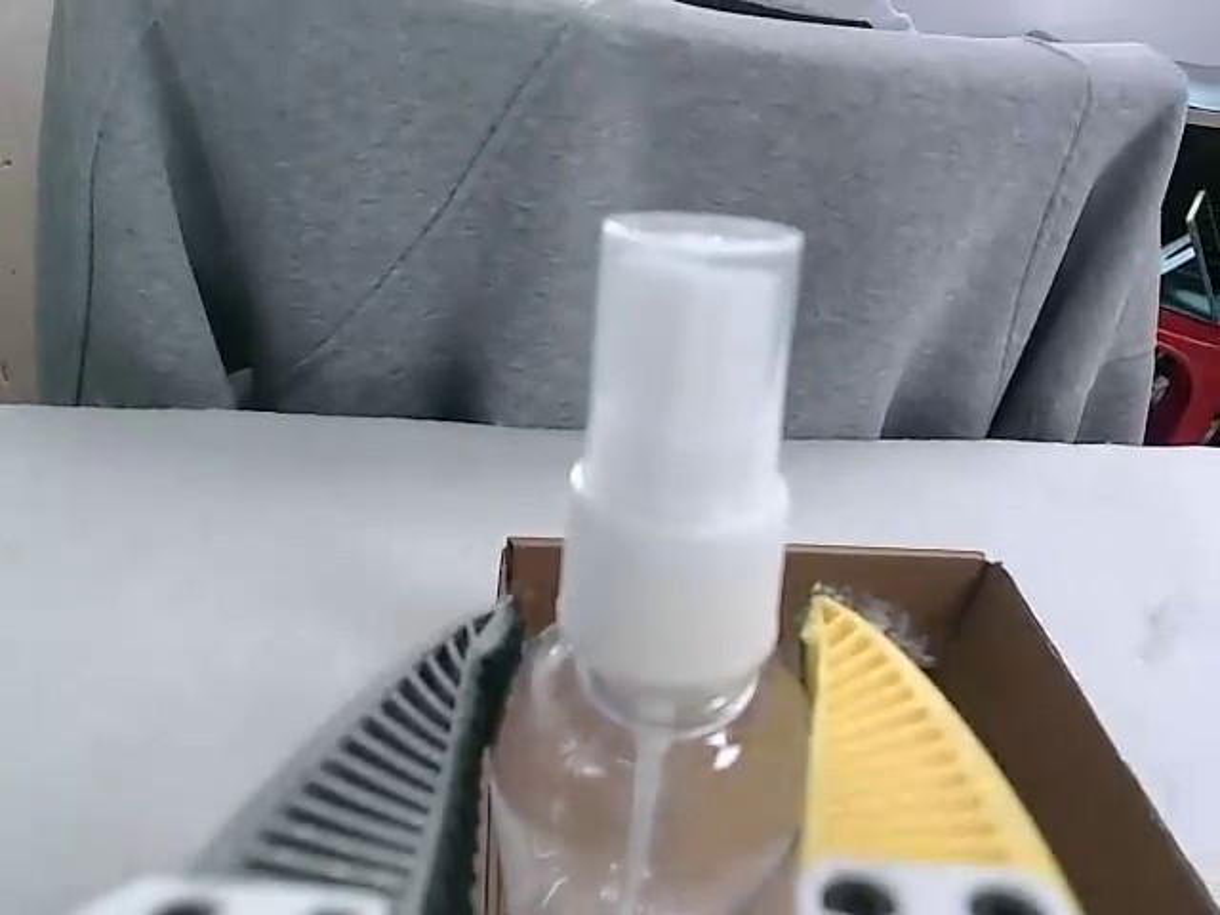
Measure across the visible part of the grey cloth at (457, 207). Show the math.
True span: about 51.6 cm
Edges: (43, 193), (1155, 233)
Span in pixels = sqrt((1155 - 43)^2 + (233 - 193)^2) = 1113 px
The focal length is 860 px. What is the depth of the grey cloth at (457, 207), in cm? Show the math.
Depth = focal length * true span / span in pixels = 860 * 51.6 / 1113 = 39.9 cm
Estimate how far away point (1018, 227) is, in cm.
42.5
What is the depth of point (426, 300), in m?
0.42
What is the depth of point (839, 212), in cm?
40.3
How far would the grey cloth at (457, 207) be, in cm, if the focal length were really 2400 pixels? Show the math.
Depth = focal length * true span / span in pixels = 2400 * 51.6 / 1113 = 111.3 cm
